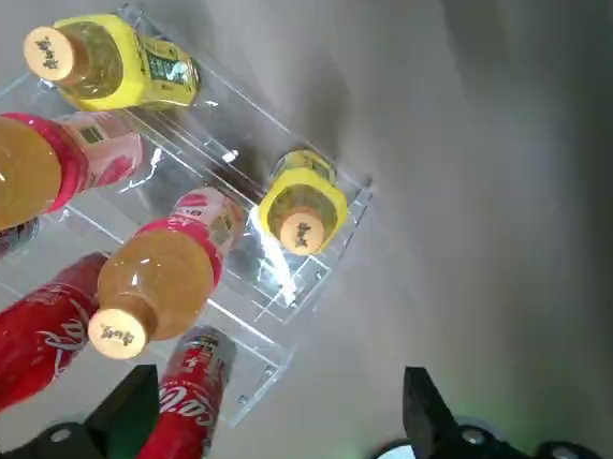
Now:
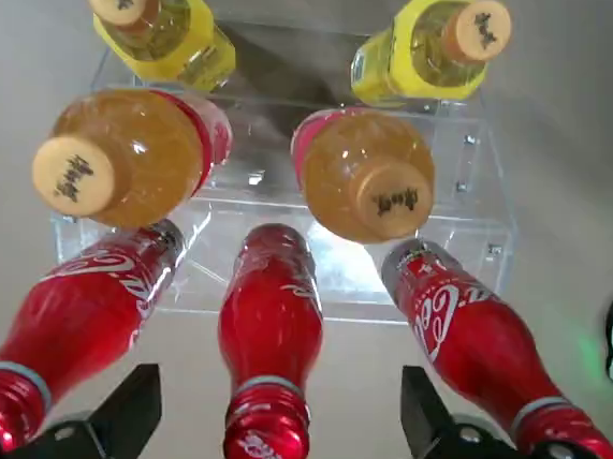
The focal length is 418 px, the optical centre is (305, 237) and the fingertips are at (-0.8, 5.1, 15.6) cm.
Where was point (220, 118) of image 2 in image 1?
[128, 149]
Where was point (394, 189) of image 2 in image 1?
[118, 327]
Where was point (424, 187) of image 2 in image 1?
[140, 337]
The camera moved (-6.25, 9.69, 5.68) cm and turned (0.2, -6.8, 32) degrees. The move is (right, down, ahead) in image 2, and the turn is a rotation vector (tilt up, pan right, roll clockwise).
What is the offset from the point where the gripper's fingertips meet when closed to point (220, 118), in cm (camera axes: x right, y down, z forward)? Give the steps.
In image 1: (128, 149)
Lens distortion: small
With the camera's turn undone = (128, 149) rotated by (-0.2, 6.8, -32) degrees = (164, 244)
Shift in y = 244 − 118 = 126 px
Pixels from centre = 244 − 237 = 7 px
Depth = (focal length × move down − pixels from centre × move ahead) / shift = (418 × 9.69 − 7 × 5.68) / 126 = (4050.42 − 39.76) / 126 = 4010.66 / 126 = 31.8 cm
Right of the camera = (x − centre x) × depth / focal length = (220 − 305) × 31.8 / 418 = -6.5 cm
Down from the camera = (y − centre y) × depth / focal length = (118 − 237) × 31.8 / 418 = -9.1 cm
From the fingertips = (right, down, depth) − fingertips = (-6.5, -9.1, 31.8) − (-0.8, 5.1, 15.6) = (-5.7, -14.2, 16.2) cm
Between the fingers? no
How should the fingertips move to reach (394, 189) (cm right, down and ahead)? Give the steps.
In image 1: (118, 327)
Lens distortion: small
With the camera's turn undone = (118, 327) rotated by (-0.2, 6.8, -32) degrees = (245, 395)
Shift in y = 395 − 189 = 206 px
Pixels from centre = 395 − 237 = 158 px
Depth = (focal length × move down − pixels from centre × move ahead) / shift = (418 × 9.69 − 158 × 5.68) / 206 = (4050.42 − 897.44) / 206 = 3152.98 / 206 = 15.3 cm
Right of the camera = (x − centre x) × depth / focal length = (394 − 305) × 15.3 / 418 = 3.3 cm
Down from the camera = (y − centre y) × depth / focal length = (189 − 237) × 15.3 / 418 = -1.8 cm
From the fingertips = (right, down, depth) − fingertips = (3.3, -1.8, 15.3) − (-0.8, 5.1, 15.6) = (4.1, -6.9, -0.3) cm
Between the fingers? no
